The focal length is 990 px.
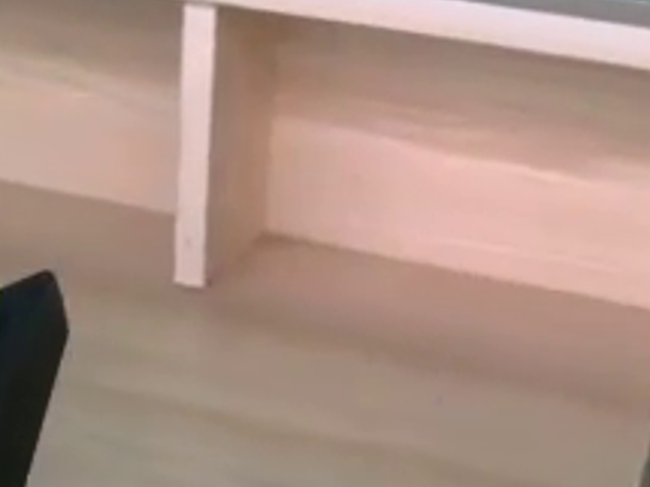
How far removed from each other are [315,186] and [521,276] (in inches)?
5.55

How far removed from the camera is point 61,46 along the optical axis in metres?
0.65

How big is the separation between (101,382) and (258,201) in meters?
0.20

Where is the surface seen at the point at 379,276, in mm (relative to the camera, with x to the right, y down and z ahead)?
(32, 22, 594)

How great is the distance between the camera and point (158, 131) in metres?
0.65

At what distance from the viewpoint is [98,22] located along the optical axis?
25.06 inches

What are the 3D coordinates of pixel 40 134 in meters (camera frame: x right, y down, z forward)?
(-0.190, -0.070, 0.683)

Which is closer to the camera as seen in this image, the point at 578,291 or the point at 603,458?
the point at 603,458

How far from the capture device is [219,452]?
0.41 meters

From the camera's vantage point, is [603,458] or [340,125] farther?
[340,125]

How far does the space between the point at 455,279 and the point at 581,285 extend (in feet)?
0.25

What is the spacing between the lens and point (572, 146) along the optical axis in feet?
1.88

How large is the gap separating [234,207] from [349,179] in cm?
7.8

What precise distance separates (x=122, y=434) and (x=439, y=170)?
10.72 inches

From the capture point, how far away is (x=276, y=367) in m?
0.48

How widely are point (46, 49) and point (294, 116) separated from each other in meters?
0.17

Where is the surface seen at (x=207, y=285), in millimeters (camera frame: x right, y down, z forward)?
(-67, 26, 563)

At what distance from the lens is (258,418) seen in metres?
0.44

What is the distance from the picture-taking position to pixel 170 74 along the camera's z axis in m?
0.63

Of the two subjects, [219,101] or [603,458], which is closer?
[603,458]

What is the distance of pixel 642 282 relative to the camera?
58.6 centimetres
